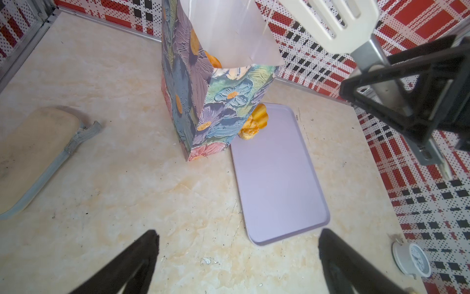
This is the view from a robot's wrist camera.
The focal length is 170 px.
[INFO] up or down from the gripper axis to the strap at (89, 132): down
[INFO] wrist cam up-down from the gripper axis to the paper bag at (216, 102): 0.034m up
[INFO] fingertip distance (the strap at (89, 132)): 0.374m
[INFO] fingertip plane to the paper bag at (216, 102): 0.173m
